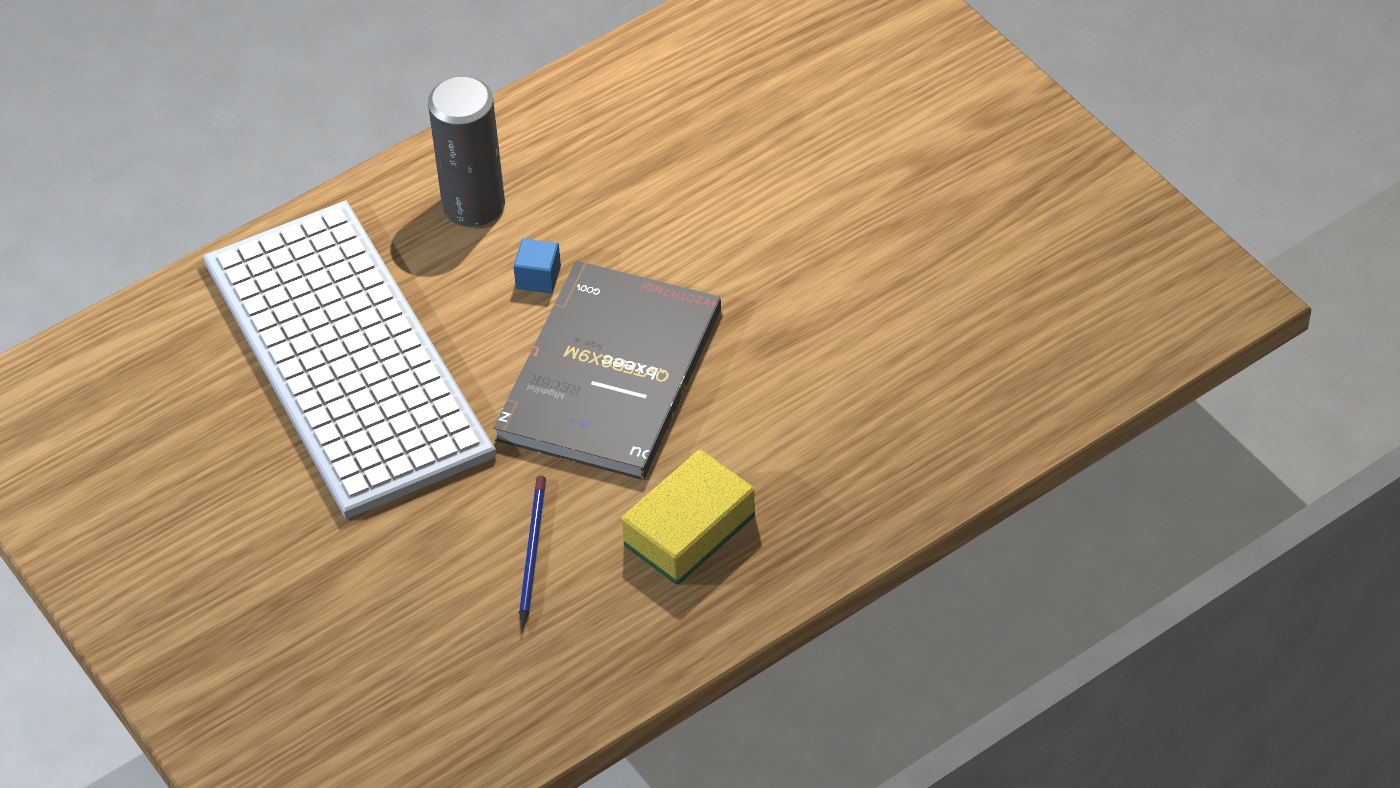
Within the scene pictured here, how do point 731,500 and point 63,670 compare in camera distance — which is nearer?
point 731,500

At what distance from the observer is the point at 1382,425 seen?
3.387m

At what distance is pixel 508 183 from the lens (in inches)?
106.15

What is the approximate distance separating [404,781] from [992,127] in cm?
79.7

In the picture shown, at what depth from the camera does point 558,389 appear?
2533 mm

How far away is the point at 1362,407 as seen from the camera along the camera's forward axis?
3403mm

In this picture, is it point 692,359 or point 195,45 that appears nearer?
point 692,359

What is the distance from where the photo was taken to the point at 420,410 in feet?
8.279

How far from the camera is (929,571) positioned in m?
3.285

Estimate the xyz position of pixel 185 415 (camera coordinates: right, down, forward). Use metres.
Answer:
(-0.414, 0.017, 2.549)

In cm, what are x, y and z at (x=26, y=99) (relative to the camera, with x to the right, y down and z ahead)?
(-79.6, -34.8, 374.8)

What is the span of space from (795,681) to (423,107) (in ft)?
2.999

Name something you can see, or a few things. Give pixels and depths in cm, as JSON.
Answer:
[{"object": "pen", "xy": [532, 550], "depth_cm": 244.6}, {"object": "sponge", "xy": [688, 516], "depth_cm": 242.6}]

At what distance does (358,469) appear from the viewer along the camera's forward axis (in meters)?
2.488

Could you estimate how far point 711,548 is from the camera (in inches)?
96.06

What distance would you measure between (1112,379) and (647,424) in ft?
1.233

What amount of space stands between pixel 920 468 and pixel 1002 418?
83 millimetres

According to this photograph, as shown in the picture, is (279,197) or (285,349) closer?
(285,349)
